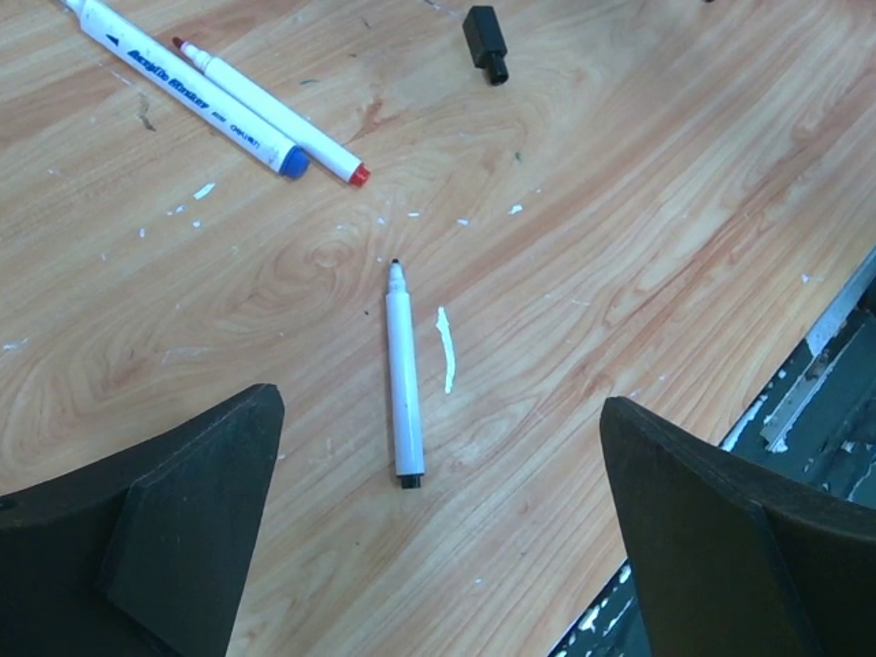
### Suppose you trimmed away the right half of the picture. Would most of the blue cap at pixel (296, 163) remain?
yes

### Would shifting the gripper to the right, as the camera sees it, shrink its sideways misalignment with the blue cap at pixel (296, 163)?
no

